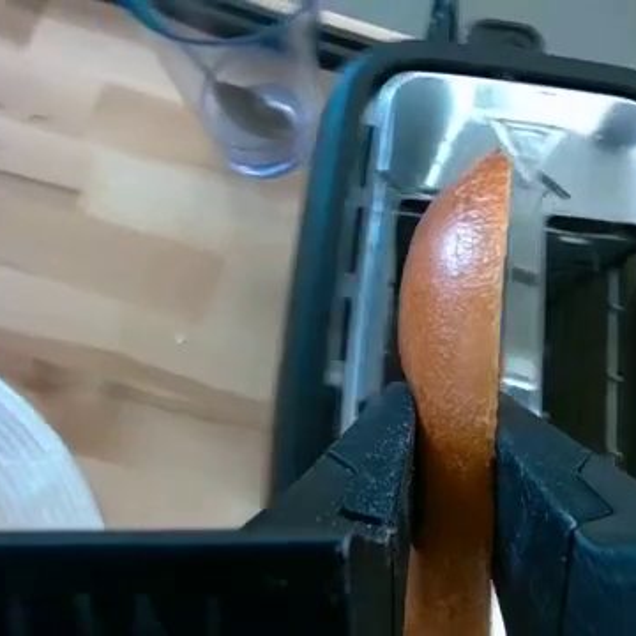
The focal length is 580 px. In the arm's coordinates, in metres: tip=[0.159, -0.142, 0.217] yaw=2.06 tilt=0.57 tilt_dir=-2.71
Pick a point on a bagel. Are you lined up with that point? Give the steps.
Bagel: pixel (463, 334)
Where the gripper would land: (454, 419)
Offset right in the picture ≈ 0.000 m
Offset up in the picture ≈ 0.013 m
Picture right, in the arm's axes = (cos(yaw), sin(yaw)) = (cos(2.06), sin(2.06)) = (-0.470, 0.883)
Picture up, in the arm's axes = (-sin(yaw), cos(yaw)) = (-0.883, -0.470)
Move = offset right × picture right + offset up × picture up = 0.000 × (-0.470, 0.883) + 0.013 × (-0.883, -0.470) = (-0.011, -0.006) m
Target = tip + move = (0.159, -0.142) + (-0.011, -0.006) = (0.148, -0.148) m
Length of the move = √((-0.011)² + (-0.006)²) = 0.013 m
Lined up (within 0.02 m)? 0.013 < 0.02, so yes
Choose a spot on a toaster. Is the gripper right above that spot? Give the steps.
Toaster: pixel (348, 230)
Where the gripper would land: (454, 419)
Offset right in the picture ≈ -0.023 m
Offset up in the picture ≈ 0.057 m
Picture right, in the arm's axes = (cos(yaw), sin(yaw)) = (cos(2.06), sin(2.06)) = (-0.470, 0.883)
Picture up, in the arm's axes = (-sin(yaw), cos(yaw)) = (-0.883, -0.470)
Move = offset right × picture right + offset up × picture up = -0.023 × (-0.470, 0.883) + 0.057 × (-0.883, -0.470) = (-0.040, -0.047) m
Target = tip + move = (0.159, -0.142) + (-0.040, -0.047) = (0.119, -0.189) m
Length of the move = √((-0.040)² + (-0.047)²) = 0.062 m
Lined up (within 0.02 m)? 0.062 ≥ 0.02, so no
